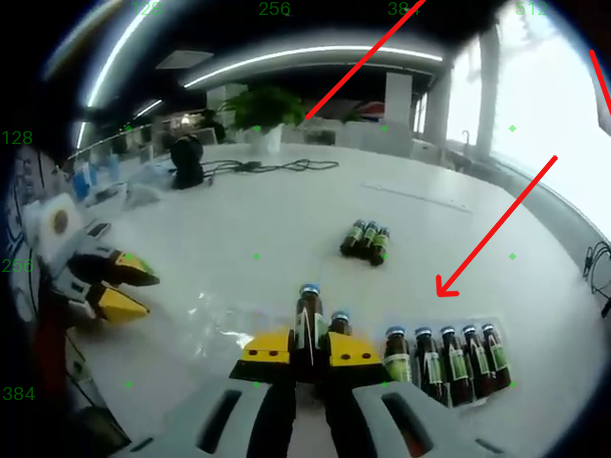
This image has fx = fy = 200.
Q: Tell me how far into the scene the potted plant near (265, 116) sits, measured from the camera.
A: roughly 68.1 cm
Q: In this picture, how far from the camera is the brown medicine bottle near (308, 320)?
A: roughly 10.4 cm
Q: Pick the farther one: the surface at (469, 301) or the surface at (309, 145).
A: the surface at (309, 145)
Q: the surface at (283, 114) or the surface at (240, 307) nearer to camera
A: the surface at (240, 307)
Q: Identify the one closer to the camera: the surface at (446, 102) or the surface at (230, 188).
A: the surface at (230, 188)
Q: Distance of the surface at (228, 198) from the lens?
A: roughly 38.6 cm
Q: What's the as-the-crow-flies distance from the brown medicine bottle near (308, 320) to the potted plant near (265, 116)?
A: roughly 79.2 cm
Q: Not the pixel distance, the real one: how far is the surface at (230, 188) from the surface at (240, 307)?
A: roughly 34.9 cm
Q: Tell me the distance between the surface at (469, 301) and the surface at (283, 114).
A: roughly 81.7 cm
